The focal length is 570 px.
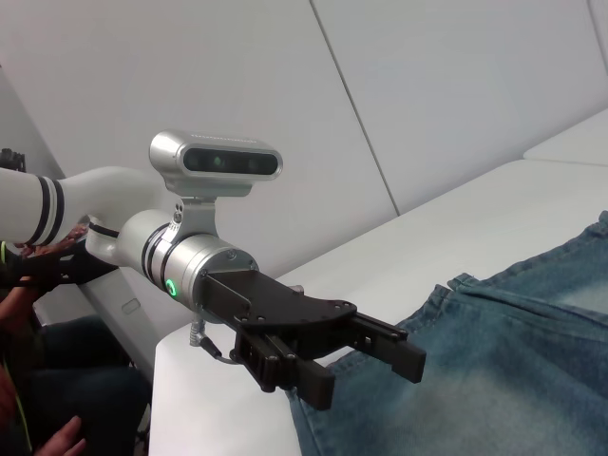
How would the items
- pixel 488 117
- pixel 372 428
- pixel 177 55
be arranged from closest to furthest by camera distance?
1. pixel 372 428
2. pixel 177 55
3. pixel 488 117

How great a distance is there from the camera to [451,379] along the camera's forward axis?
0.42 m

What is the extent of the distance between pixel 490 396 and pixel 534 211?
31.7 centimetres

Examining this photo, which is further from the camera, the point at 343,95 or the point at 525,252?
the point at 343,95

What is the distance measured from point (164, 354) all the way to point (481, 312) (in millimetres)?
413

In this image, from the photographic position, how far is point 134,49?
717mm

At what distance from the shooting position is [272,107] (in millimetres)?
772

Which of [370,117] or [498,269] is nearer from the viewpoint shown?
[498,269]

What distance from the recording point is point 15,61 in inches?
27.16

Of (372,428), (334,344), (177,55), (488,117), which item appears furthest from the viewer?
(488,117)

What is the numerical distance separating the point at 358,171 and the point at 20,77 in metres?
0.45

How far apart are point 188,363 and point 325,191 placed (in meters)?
0.30

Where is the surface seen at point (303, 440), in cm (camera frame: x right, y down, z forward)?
(-0.5, 15.7, 42.9)

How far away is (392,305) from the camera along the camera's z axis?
22.81 inches

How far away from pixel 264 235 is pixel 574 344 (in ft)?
1.62

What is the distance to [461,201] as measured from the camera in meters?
0.77

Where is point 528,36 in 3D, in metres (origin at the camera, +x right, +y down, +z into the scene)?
(0.312, -0.275, 0.829)

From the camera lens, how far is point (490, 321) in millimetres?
458

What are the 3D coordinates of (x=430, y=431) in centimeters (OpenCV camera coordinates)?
(8.0, 13.4, 38.3)

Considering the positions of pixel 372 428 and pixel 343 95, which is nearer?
pixel 372 428

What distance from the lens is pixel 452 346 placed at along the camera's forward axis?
1.506ft

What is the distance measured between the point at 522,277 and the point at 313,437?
0.763 feet

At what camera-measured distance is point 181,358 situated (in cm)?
68.6
